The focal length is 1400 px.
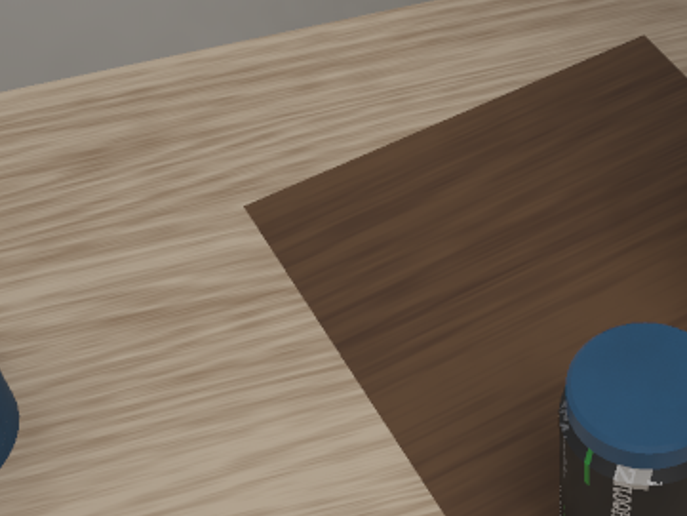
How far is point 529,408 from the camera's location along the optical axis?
701mm

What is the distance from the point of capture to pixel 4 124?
89.0 centimetres

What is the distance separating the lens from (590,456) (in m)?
0.535

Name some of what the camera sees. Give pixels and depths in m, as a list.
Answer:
- jar (640,467): 0.522 m

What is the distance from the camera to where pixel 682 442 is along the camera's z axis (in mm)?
514

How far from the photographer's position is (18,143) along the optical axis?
87.7cm
